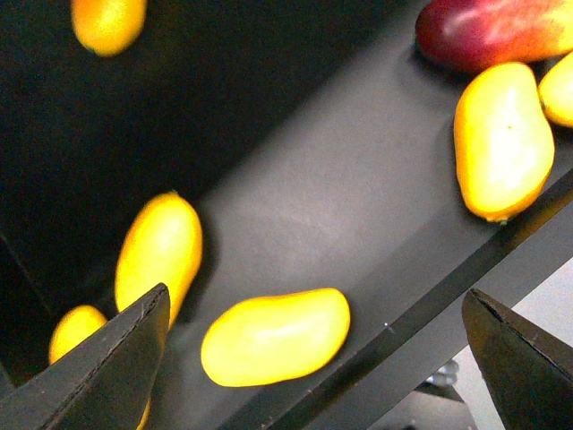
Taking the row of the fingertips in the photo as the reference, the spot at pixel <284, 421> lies below it.
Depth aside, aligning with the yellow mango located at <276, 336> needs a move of 1.5 centimeters left and 10.9 centimeters down.
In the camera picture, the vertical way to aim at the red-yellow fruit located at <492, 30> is up.
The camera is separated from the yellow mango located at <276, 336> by 22.8 centimeters.
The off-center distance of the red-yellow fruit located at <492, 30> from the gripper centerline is 12.0 centimeters right.
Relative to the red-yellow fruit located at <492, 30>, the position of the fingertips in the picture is lower.
